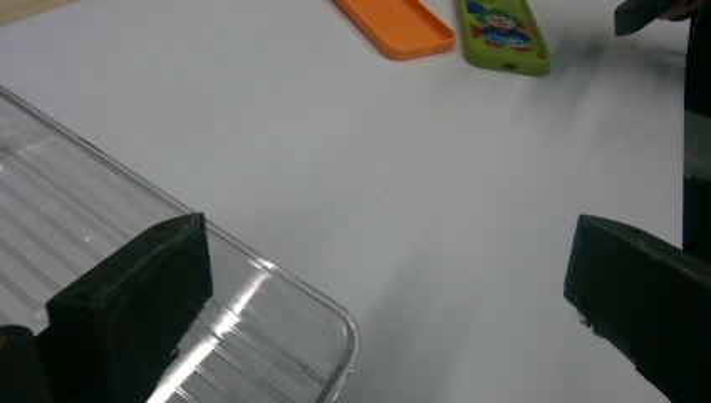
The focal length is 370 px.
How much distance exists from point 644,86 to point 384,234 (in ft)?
1.013

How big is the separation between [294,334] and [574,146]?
24.1 cm

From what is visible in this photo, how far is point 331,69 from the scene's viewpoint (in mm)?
297

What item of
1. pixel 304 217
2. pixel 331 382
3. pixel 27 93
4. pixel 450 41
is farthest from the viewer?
pixel 450 41

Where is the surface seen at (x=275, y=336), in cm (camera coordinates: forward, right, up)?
(16.7, -3.7, -6.2)

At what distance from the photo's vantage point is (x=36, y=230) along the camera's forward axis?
18.5 centimetres

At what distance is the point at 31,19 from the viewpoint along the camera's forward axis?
0.297 m

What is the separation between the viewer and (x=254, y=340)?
0.165m

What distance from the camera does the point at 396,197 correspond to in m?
0.224

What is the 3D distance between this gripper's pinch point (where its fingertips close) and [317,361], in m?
0.085

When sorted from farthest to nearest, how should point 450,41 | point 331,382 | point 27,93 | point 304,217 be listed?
point 450,41 → point 27,93 → point 304,217 → point 331,382

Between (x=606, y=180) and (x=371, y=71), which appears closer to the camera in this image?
(x=606, y=180)

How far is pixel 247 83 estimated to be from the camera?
0.904ft

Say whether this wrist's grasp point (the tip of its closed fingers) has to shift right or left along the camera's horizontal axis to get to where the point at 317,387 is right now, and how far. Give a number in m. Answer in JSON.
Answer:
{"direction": "left", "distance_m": 0.026}

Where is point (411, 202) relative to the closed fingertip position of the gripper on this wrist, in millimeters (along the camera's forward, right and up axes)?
(109, 25, 7)

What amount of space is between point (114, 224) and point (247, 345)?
10.0 centimetres

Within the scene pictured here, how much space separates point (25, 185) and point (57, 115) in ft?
0.198

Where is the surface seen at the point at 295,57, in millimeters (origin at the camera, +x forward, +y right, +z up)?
(302, -50, 119)

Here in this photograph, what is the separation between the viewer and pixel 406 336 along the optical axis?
0.569ft

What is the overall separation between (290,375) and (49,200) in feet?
0.533

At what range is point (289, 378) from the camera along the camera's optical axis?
6.17 inches

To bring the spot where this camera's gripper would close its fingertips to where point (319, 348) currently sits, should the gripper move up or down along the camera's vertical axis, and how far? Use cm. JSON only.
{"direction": "down", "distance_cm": 5.9}

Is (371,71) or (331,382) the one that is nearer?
(331,382)

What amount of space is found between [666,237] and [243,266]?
257mm

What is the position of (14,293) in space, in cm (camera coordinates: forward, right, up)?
(16.6, -15.7, -4.2)

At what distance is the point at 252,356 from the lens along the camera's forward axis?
0.161 metres

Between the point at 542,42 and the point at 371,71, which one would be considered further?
the point at 542,42
